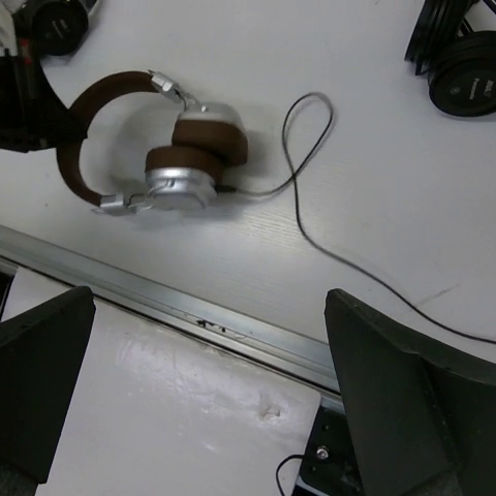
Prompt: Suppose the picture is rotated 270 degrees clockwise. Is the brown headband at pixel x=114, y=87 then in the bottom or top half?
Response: Bottom

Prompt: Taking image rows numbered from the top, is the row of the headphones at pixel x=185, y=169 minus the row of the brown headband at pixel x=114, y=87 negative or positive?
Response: Positive

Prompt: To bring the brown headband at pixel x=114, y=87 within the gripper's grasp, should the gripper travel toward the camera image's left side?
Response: Yes

